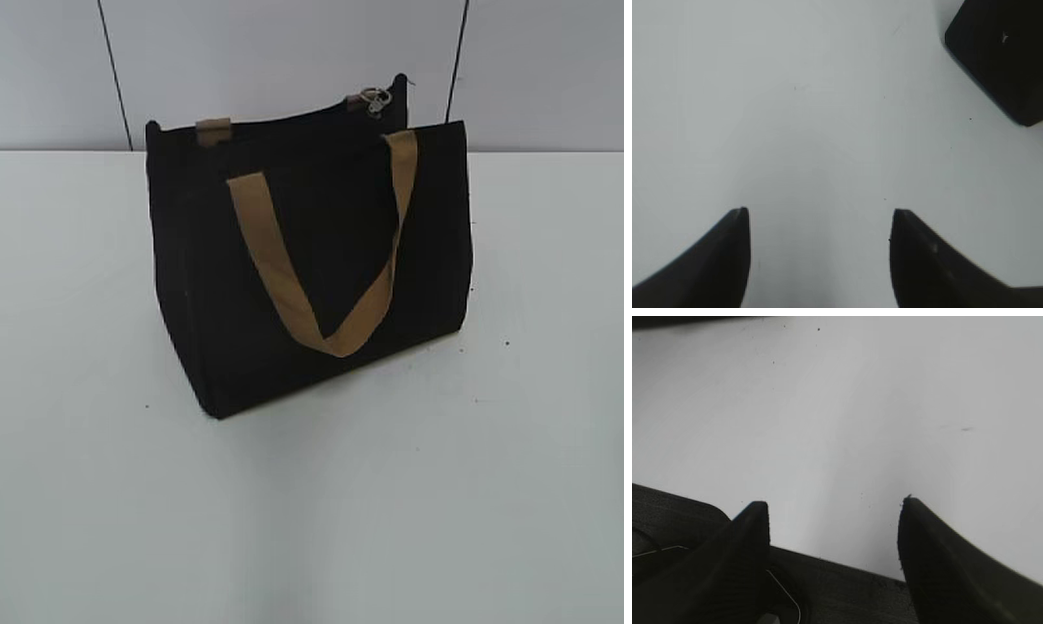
Question: Give me the side offset to the bag at (1000, 44), measured from the fingertips. (Unit: mm)
Answer: 183 to the right

Question: What depth does the camera see the bag at (1000, 44) at? (Unit: mm) Leave out the unit.
Answer: 359

